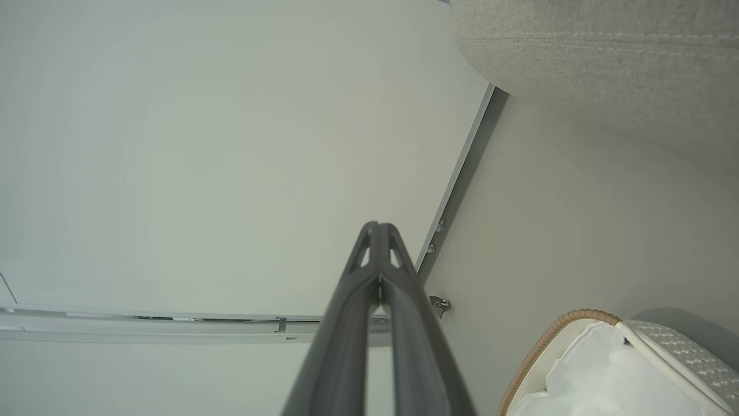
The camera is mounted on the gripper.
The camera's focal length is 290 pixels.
<question>Which of these two is further from the camera: the point at <273, 254>, the point at <518, 240>? Tell me briefly.</question>
<answer>the point at <273, 254></answer>
<question>Range to the point at <238, 30>? Tell me briefly.</question>
<answer>Around 543 mm.</answer>
<question>Checking: how far is the point at <415, 63> from my camera right now? Answer in a sentence.</question>
<answer>It's roughly 621 mm from the lens.</answer>
